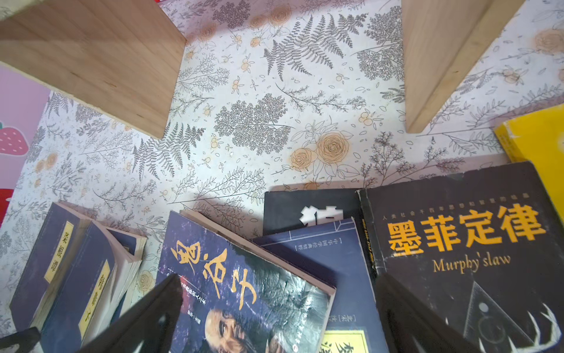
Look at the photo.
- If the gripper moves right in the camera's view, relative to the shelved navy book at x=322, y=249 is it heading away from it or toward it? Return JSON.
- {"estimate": "toward it"}
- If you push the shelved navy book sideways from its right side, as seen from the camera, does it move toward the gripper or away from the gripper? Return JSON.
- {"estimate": "toward the gripper"}
